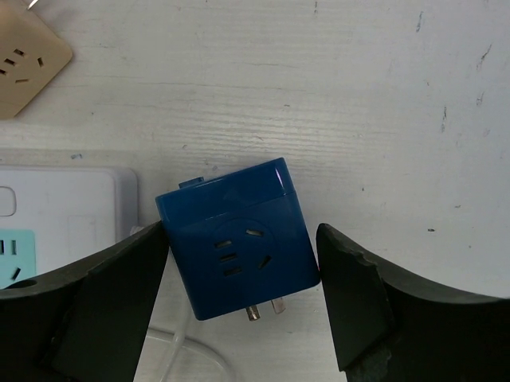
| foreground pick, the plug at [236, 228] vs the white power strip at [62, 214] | plug |
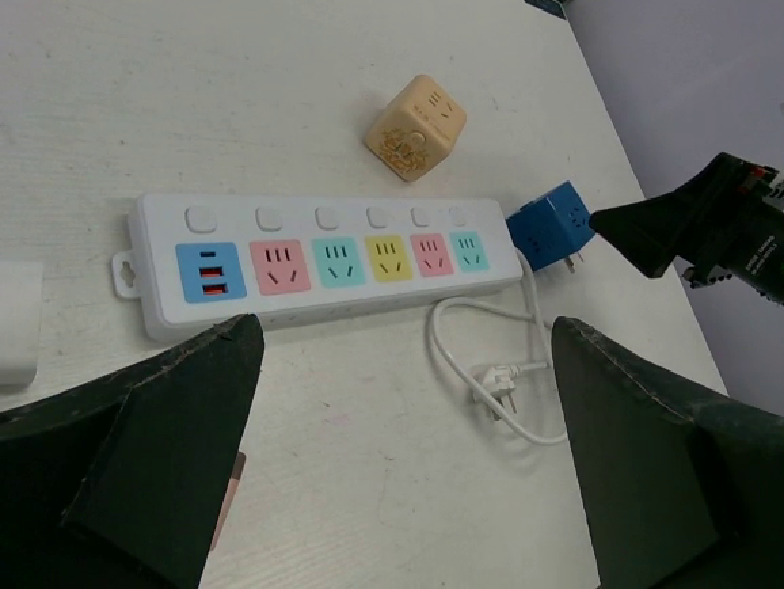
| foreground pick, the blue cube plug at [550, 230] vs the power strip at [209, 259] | power strip |
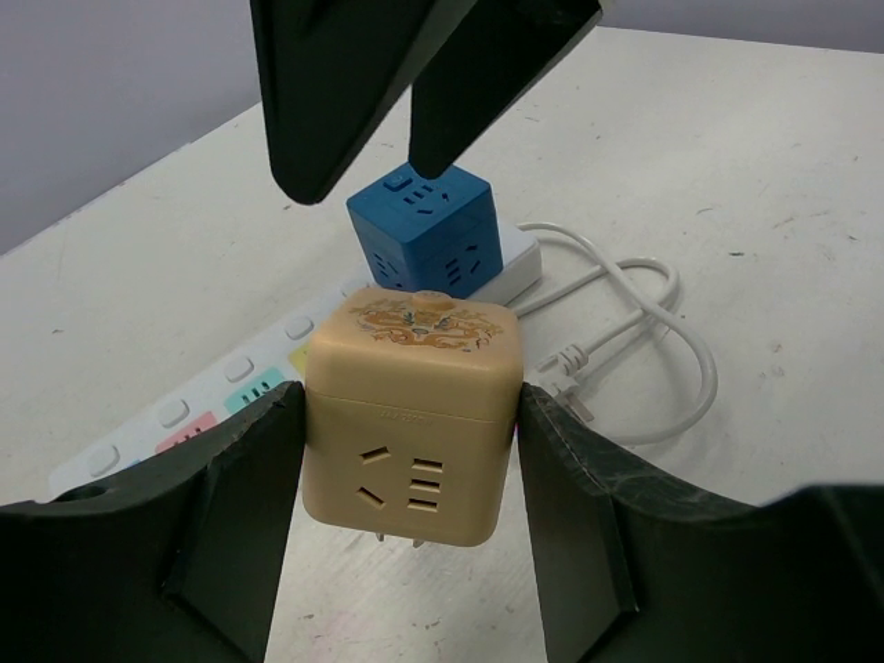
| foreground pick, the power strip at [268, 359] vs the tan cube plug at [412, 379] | tan cube plug |
